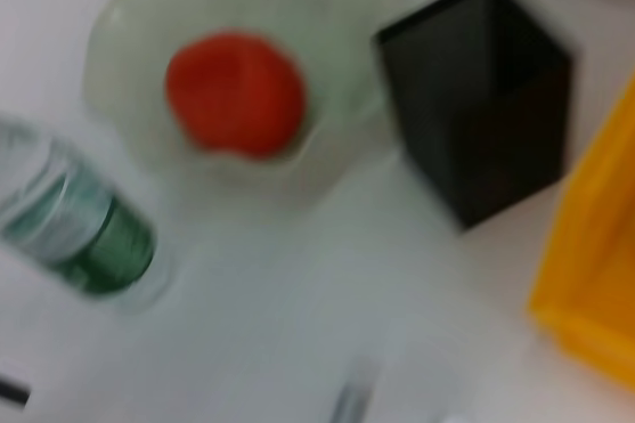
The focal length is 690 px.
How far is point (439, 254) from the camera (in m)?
0.389
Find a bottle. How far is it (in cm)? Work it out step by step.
Position in the image: (34, 193)
Edges: (23, 253), (85, 163)
Size in the image = sqrt((85 - 23)^2 + (253 - 163)^2) = 109 px
Real size: about 5.3 cm
Depth = focal length * real size / size in the image = 690 * 5.3 / 109 = 33.6 cm
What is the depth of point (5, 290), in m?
0.440
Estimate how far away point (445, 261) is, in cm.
38.6
